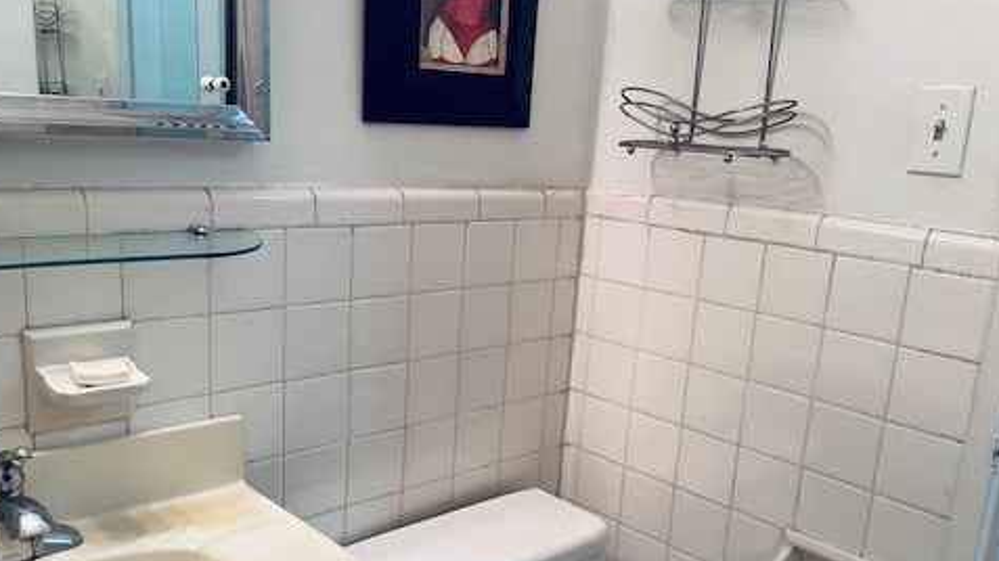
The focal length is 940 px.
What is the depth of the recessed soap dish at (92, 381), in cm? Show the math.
Edges: (39, 387), (149, 377)
Real size ≈ 12.9 cm
Apparent size = √((149 - 39)² + (387 - 377)²) = 110 px
Depth = focal length · real size / apparent size = 940 · 12.9 / 110 = 110.2 cm
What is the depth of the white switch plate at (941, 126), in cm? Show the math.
Edges: (947, 84), (933, 176)
Real size ≈ 12.3 cm
Apparent size = √((947 - 933)² + (176 - 84)²) = 93 px
Depth = focal length · real size / apparent size = 940 · 12.3 / 93 = 124.3 cm
